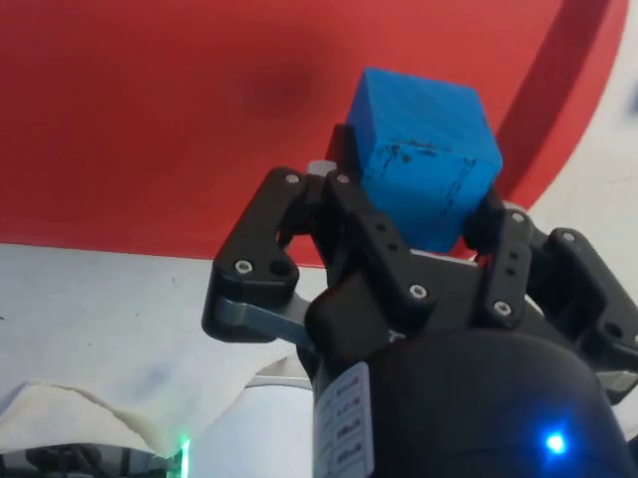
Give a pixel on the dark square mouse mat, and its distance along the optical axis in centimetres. I can't see the dark square mouse mat here.
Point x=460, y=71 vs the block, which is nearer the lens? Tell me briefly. Between point x=460, y=71 and the block, the one more in the foreground is the block.
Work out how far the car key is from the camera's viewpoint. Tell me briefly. I don't see the car key anywhere in the frame.
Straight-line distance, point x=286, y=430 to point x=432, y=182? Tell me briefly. The distance separating point x=286, y=430 and point x=432, y=182 is roughly 40.4 cm.
